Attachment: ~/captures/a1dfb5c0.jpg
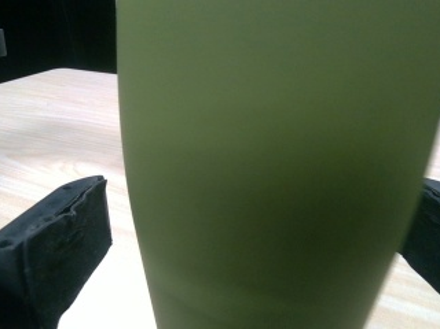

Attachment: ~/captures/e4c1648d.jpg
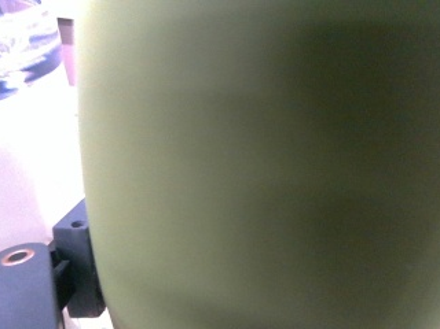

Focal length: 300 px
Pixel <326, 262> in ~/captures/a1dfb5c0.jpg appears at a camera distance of 0.07 meters.
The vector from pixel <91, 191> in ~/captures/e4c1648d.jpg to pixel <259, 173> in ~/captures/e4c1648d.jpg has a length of 0.04 meters.
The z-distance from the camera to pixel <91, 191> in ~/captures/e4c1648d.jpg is 0.07 meters.
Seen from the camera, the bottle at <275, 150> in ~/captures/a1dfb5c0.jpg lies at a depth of 0.06 meters.
